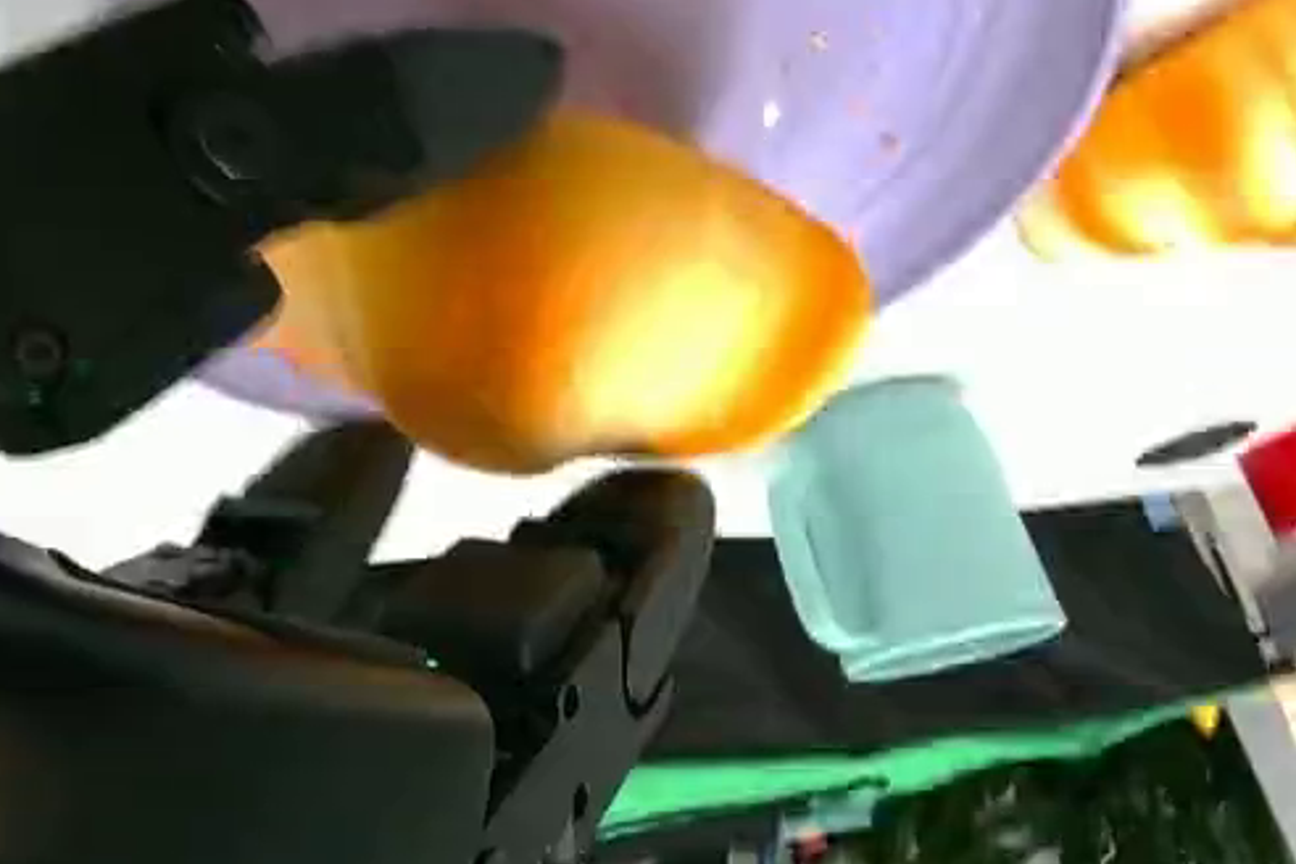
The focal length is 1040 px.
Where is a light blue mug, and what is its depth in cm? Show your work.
Position in the image: (912, 565)
Opposite edges: (789, 584), (1008, 488)
Size in the image = √((1008 - 789)² + (584 - 488)²) = 239 px
Real size ≈ 8.6 cm
Depth = focal length × real size / size in the image = 1040 × 8.6 / 239 = 37.4 cm
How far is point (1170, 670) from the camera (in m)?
0.874
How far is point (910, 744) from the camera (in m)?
0.830
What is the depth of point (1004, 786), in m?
4.204
